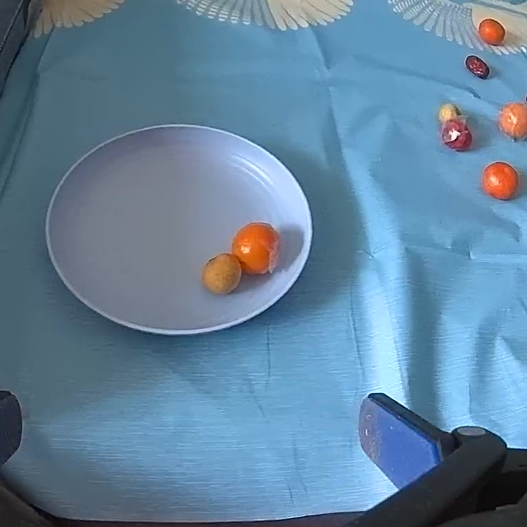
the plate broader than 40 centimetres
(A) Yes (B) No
B
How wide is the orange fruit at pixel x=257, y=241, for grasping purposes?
3 centimetres.
